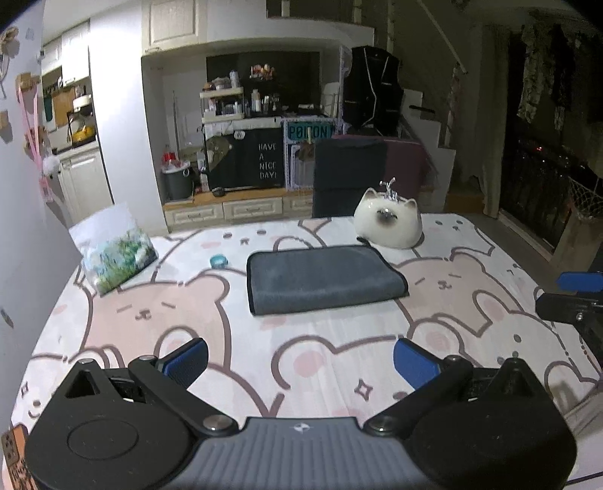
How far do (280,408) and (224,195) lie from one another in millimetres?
2113

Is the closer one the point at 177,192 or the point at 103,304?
the point at 103,304

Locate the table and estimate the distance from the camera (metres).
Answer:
(150, 313), 0.488 metres

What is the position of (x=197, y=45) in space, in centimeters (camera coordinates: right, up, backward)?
(-73.3, 163.1, -140.1)

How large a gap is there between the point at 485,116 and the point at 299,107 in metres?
2.065

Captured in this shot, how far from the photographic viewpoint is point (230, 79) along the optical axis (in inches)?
67.00

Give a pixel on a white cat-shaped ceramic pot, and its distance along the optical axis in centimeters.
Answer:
(388,225), 63.9 centimeters

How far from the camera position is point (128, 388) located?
84 millimetres

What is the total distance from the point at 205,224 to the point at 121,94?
1322mm

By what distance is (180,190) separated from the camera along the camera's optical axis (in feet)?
6.864

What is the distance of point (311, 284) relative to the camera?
54.2 centimetres

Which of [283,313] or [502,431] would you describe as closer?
[502,431]

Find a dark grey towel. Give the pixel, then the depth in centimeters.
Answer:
(323, 277), 56.2 centimeters

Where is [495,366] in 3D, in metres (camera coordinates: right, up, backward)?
(0.341, -0.160, -0.389)

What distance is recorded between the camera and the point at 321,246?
66.5cm

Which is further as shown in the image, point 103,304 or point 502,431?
point 103,304

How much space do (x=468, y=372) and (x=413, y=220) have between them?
0.608m

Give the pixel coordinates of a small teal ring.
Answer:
(218, 260)

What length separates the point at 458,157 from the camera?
2.604 meters

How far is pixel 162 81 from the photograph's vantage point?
1778mm

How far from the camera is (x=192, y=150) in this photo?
7.376ft
